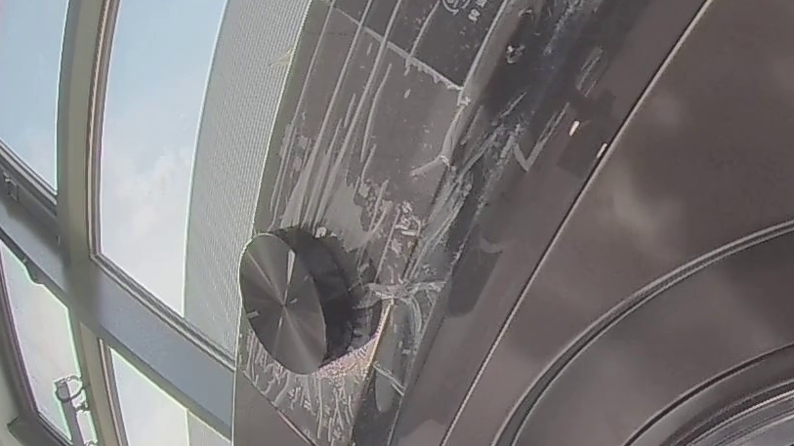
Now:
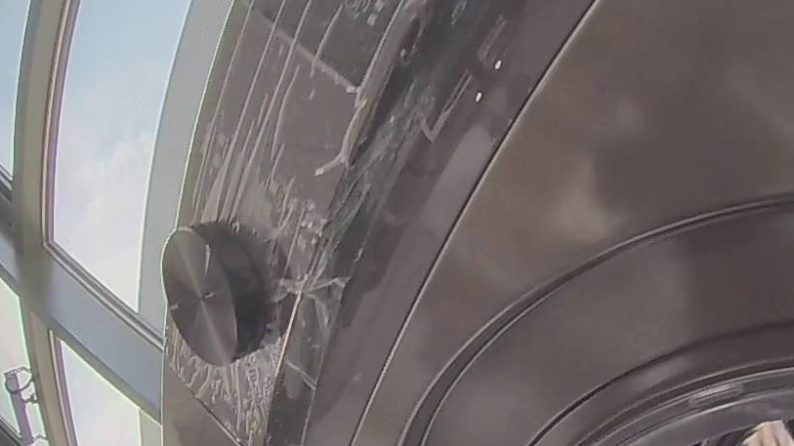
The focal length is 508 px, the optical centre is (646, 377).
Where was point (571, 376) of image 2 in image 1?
[671, 377]
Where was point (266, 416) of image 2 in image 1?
[351, 422]
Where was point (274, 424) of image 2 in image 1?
[360, 430]
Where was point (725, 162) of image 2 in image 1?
out of view
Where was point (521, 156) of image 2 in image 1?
[631, 156]
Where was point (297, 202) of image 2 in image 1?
[391, 204]
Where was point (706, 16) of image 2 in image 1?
out of view
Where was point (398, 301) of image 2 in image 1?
[498, 304]
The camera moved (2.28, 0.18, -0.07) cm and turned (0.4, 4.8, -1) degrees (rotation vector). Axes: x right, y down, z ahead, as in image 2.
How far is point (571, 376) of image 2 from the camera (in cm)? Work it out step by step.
In image 1: (671, 377)
Lens distortion: small
With the camera's turn undone = (671, 377) rotated by (-0.4, -4.8, 1) degrees = (628, 381)
Shift in x = 628 - 571 = 57 px
Pixels from centre = 628 - 646 = -18 px
Depth = (focal length * move right - pixels from centre * move ahead) / shift = (508 * 2.28 - (-18) * (-0.07)) / 57 = (1158.24 - 1.26) / 57 = 1156.98 / 57 = 20.3 cm
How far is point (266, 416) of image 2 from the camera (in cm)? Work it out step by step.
In image 1: (351, 422)
Lens distortion: too large to triangulate
Depth ~ 19.9 cm
